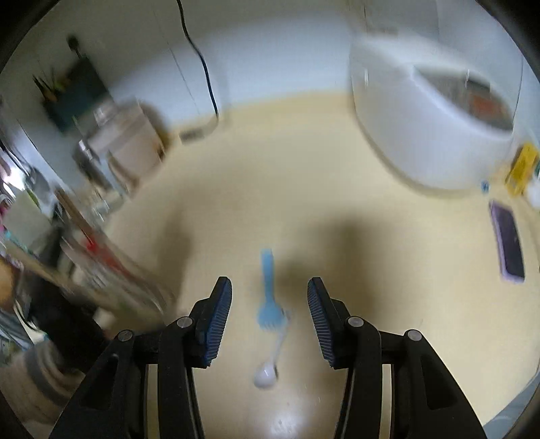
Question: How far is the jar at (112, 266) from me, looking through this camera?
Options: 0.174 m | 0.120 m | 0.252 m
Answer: 0.174 m

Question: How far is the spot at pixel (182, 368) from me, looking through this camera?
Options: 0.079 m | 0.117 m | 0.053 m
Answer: 0.053 m

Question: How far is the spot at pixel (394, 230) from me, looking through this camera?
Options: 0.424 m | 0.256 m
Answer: 0.256 m

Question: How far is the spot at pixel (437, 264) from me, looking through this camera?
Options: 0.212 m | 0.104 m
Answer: 0.212 m

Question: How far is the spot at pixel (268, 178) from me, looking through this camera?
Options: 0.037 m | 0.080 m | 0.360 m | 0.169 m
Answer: 0.360 m

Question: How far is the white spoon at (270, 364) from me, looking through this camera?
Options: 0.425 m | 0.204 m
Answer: 0.204 m

